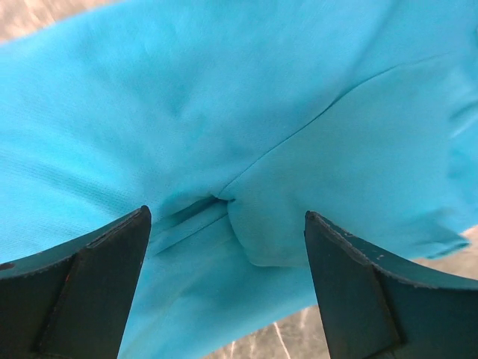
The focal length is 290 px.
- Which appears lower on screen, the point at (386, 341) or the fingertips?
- the point at (386, 341)
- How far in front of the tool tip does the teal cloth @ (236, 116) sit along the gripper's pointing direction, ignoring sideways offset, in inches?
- 2.3 inches
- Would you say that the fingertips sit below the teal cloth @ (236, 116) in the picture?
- yes
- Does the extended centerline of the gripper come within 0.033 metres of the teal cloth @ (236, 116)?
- yes
